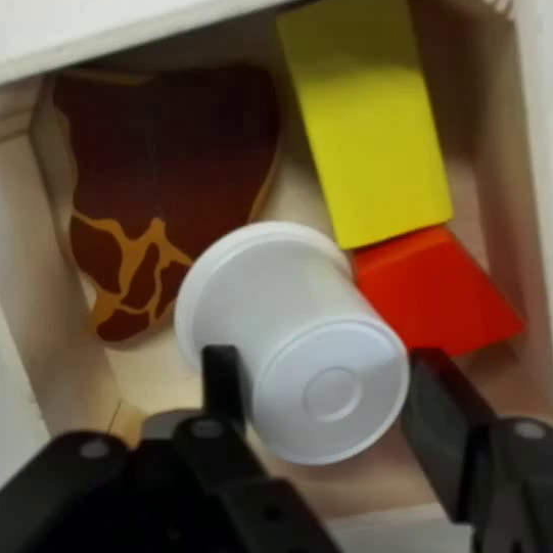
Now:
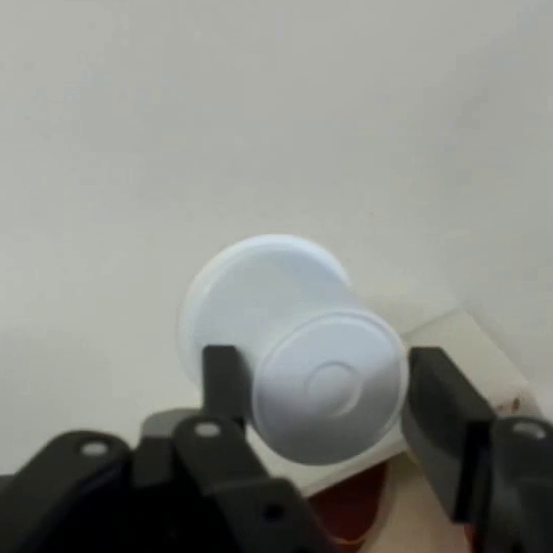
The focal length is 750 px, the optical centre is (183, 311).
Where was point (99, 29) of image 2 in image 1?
out of view
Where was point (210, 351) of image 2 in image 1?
on the gripper
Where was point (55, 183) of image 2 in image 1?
out of view
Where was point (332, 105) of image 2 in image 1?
out of view
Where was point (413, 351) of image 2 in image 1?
on the gripper
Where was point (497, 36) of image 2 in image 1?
out of view
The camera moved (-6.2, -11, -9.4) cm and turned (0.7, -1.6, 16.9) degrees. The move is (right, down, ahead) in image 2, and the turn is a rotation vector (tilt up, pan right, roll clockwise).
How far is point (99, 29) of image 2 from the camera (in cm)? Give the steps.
Same point in image 1: out of view, so can't triangulate
Depth ≈ 25.0 cm
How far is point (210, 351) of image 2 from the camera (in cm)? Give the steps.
Same point in image 1: it moves with the camera, so can't triangulate
Depth ≈ 16.0 cm
